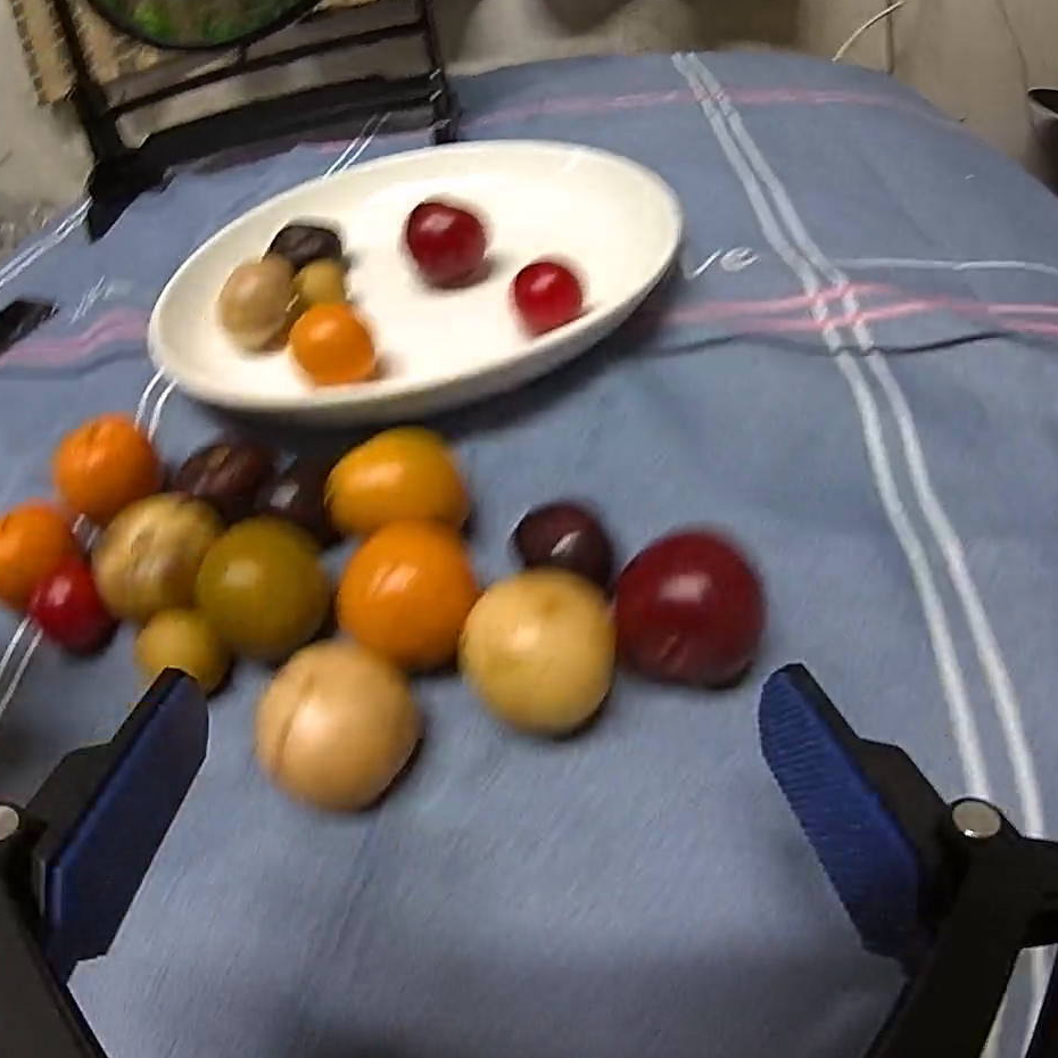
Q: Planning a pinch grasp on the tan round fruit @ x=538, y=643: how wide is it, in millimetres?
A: Approx. 35 mm
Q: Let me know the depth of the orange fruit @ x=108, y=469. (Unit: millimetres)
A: Approx. 234 mm
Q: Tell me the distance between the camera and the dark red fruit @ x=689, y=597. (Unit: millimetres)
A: Approx. 153 mm
